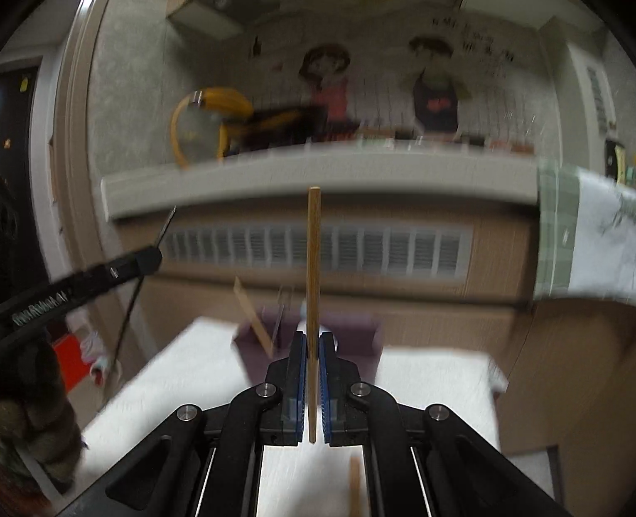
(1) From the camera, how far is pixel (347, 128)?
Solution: Approx. 83.1cm
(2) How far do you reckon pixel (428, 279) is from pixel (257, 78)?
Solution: Approx. 99.3cm
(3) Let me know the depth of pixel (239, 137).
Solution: Approx. 61.2cm
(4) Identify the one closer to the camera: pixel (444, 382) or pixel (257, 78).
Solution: Pixel (444, 382)
